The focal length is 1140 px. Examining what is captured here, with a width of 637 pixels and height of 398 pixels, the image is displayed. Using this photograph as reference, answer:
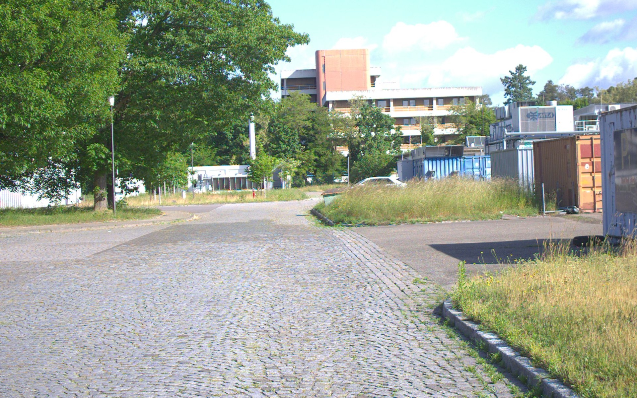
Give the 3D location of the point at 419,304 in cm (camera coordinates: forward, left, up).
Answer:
(1396, -127, -134)

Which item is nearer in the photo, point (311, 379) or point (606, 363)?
point (606, 363)

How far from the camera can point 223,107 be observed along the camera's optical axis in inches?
2141

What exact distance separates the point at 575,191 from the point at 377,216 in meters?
6.99

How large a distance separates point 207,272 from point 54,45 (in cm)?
2097

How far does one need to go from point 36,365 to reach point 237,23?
1746 inches

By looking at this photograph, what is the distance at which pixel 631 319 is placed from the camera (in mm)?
9357

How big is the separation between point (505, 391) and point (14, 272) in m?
13.3

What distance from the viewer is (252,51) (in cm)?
5262

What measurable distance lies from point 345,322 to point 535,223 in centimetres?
2033

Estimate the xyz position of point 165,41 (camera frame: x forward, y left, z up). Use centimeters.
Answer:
(5429, 720, 728)

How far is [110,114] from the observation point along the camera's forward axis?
43.6 metres

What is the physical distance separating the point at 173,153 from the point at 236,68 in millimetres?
6724

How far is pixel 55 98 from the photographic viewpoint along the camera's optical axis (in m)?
38.4

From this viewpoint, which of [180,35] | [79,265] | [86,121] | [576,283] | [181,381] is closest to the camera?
[181,381]

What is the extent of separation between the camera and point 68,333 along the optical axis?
1149 centimetres

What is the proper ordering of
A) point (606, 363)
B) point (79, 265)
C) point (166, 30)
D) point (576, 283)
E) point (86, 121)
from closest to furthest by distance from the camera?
point (606, 363)
point (576, 283)
point (79, 265)
point (86, 121)
point (166, 30)

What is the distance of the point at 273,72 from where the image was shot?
58.2 meters

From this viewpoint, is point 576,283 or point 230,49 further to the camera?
point 230,49

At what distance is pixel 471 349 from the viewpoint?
1037 cm

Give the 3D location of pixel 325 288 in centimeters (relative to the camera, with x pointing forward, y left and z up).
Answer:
(1602, -13, -131)

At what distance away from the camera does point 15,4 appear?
3826cm

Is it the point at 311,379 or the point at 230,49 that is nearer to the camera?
the point at 311,379
